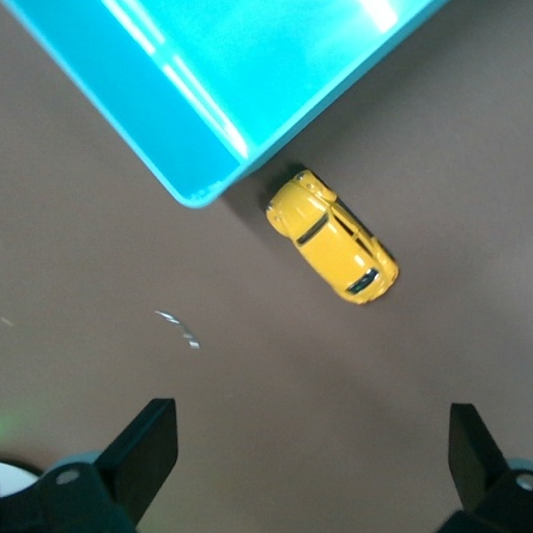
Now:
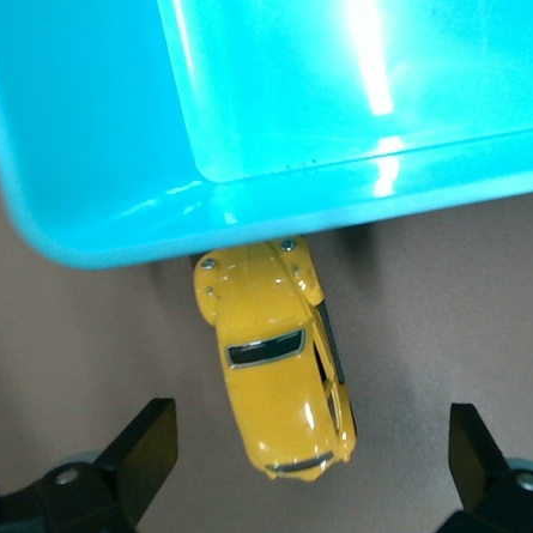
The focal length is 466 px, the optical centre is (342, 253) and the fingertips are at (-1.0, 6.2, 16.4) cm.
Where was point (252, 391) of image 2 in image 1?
[313, 255]
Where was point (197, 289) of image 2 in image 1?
[270, 221]
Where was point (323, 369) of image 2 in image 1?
[348, 228]
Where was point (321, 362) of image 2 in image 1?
[345, 224]
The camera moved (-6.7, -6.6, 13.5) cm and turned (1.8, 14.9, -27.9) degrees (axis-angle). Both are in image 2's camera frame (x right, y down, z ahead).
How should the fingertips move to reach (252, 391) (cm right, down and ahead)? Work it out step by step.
In image 1: (313, 255)
Lens distortion: small
With the camera's turn undone = (313, 255) rotated by (-1.8, -14.9, 27.9) degrees = (190, 225)
Parallax in y = 225 - 391 = -166 px
Pixels from centre = 225 - 253 = -28 px
Depth = (focal length * move down - pixels from centre * move ahead) / parallax = (466 * (-6.6) - (-28) * 13.5) / (-166) = (-3075.6 - (-378)) / (-166) = -2697.6 / (-166) = 16.3 cm
Right of the camera = (x - centre x) * depth / focal length = (252 - 342) * 16.3 / 466 = -3.1 cm
Down from the camera = (y - centre y) * depth / focal length = (391 - 253) * 16.3 / 466 = 4.8 cm
Offset = (right, down, depth) - fingertips = (-3.1, 4.8, 16.3) - (-1.0, 6.2, 16.4) = (-2.1, -1.4, -0.1) cm
Would closing now pinch that exact spot? maybe
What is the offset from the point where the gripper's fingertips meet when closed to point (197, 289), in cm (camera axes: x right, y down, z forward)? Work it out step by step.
In image 1: (270, 221)
Lens distortion: small
With the camera's turn undone = (270, 221) rotated by (-1.8, -14.9, 27.9) degrees = (165, 171)
Parallax in y = 171 - 289 = -118 px
Pixels from centre = 171 - 253 = -82 px
Depth = (focal length * move down - pixels from centre * move ahead) / parallax = (466 * (-6.6) - (-82) * 13.5) / (-118) = (-3075.6 - (-1107)) / (-118) = -1968.6 / (-118) = 16.7 cm
Right of the camera = (x - centre x) * depth / focal length = (197 - 342) * 16.7 / 466 = -5.2 cm
Down from the camera = (y - centre y) * depth / focal length = (289 - 253) * 16.7 / 466 = 1.3 cm
Offset = (right, down, depth) - fingertips = (-5.2, 1.3, 16.7) - (-1.0, 6.2, 16.4) = (-4.2, -4.9, 0.3) cm
Would closing now pinch that exact spot? no
